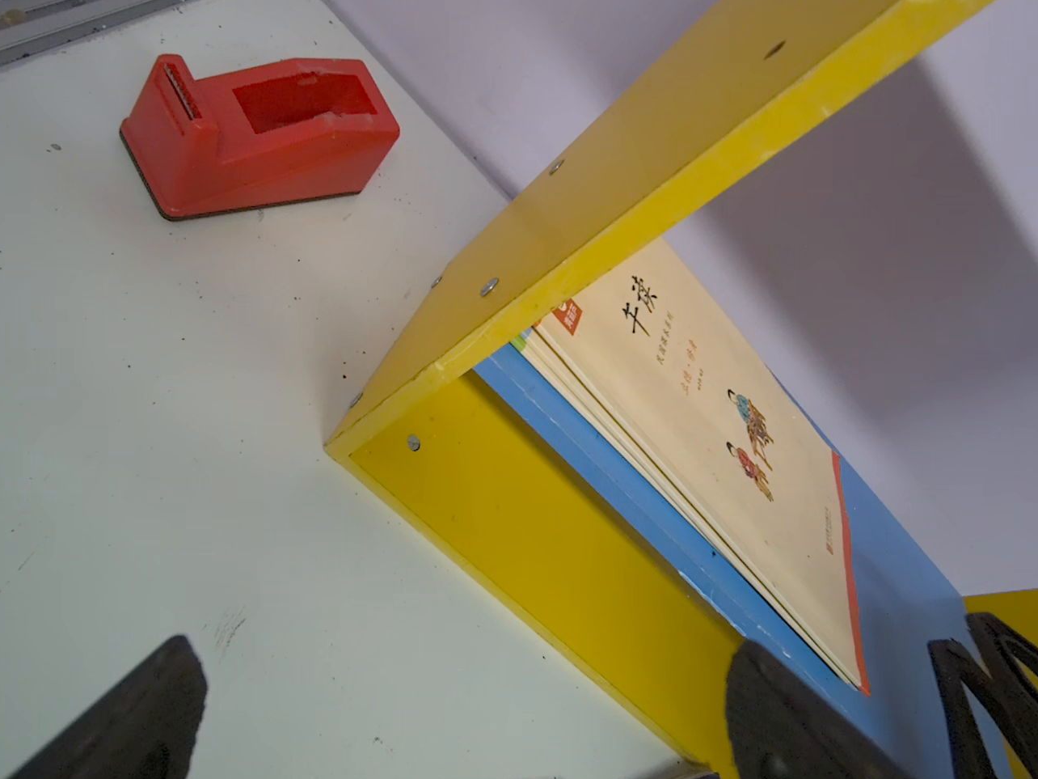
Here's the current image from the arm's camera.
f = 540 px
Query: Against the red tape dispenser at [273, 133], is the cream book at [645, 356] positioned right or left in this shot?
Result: right
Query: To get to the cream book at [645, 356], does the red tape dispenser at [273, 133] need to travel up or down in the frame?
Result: down
